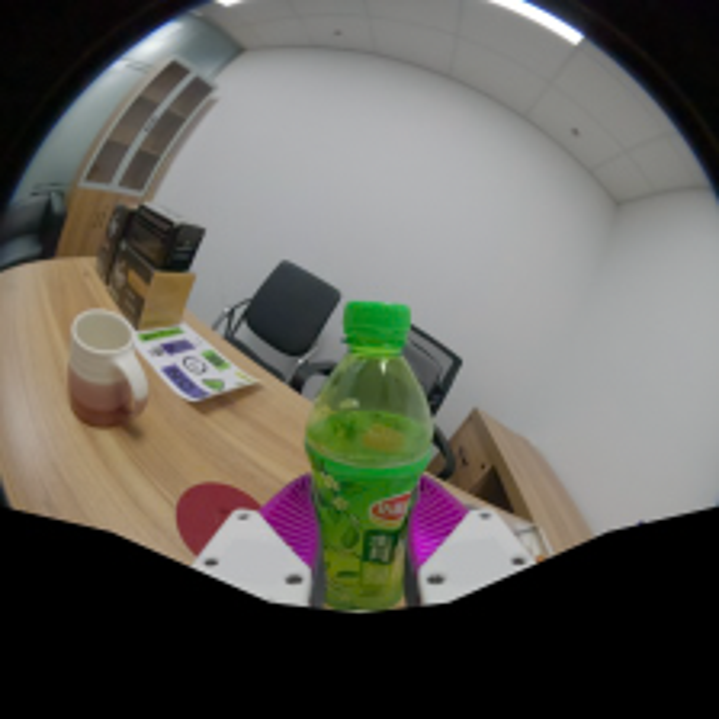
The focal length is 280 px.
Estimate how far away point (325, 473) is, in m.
0.095
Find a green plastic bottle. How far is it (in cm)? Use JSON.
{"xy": [367, 450], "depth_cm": 9.0}
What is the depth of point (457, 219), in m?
1.359
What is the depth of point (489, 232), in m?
1.343
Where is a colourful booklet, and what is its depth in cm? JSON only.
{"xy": [190, 367], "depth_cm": 33.2}
